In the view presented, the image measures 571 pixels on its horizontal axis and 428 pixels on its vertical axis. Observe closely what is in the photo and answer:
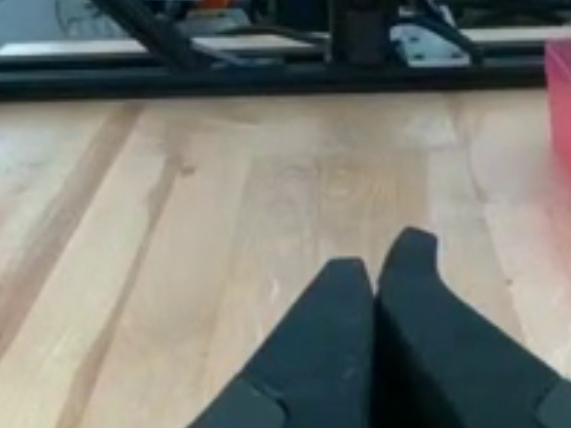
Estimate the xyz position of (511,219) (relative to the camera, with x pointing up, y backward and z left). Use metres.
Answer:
(-0.002, -0.522, -0.123)

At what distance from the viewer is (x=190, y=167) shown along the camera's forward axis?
0.610 m

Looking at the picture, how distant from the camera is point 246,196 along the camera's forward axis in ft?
1.850

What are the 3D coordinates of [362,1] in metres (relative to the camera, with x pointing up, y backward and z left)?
(0.163, -0.712, -0.059)

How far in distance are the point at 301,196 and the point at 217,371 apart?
17.8 centimetres

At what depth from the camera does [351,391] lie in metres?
0.074

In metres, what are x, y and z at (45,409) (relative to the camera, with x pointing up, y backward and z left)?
(-0.077, -0.384, 0.097)

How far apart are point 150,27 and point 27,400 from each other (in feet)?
1.296

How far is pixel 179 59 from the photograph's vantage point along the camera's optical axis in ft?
2.395

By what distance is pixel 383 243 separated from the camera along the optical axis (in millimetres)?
502

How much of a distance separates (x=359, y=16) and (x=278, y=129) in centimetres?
12.2

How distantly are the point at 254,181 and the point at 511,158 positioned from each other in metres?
0.163

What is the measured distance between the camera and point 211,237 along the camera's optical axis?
518mm

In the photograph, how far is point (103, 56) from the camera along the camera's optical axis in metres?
0.786

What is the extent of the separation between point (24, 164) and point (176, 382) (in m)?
0.279

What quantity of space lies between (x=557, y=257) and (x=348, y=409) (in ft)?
1.417

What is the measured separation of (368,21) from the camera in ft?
2.351

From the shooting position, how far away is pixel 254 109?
706 millimetres
